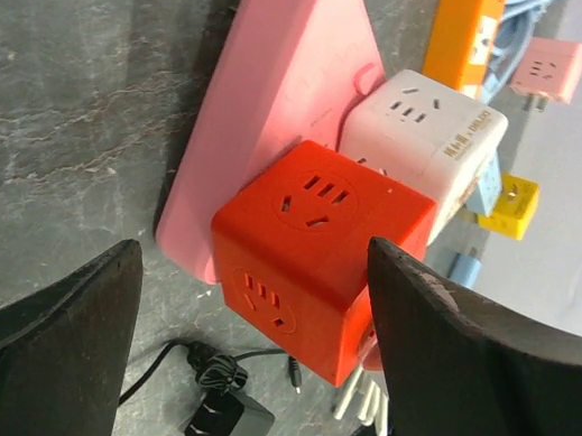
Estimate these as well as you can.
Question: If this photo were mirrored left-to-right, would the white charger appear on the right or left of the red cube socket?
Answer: left

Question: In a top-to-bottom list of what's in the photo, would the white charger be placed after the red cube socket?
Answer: no

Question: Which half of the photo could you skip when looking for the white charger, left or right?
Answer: left

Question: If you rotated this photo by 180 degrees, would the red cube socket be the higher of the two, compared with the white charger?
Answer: yes

